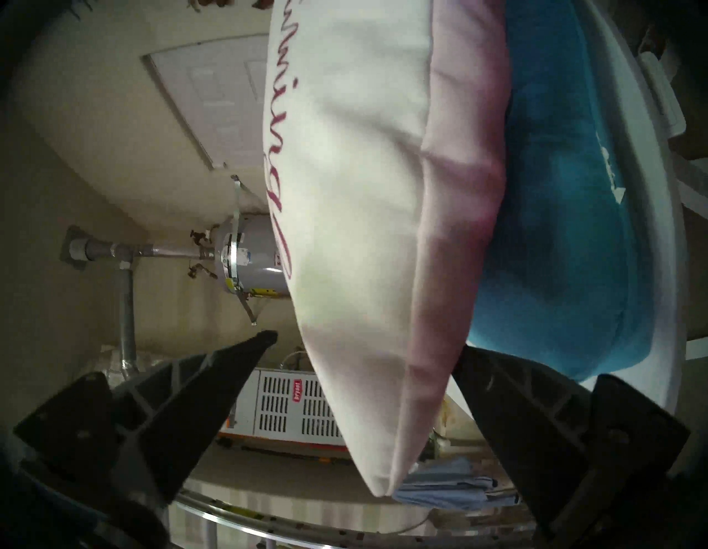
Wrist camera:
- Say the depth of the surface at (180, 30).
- around 819 mm
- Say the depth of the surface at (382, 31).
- around 91 mm
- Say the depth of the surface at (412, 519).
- around 1125 mm
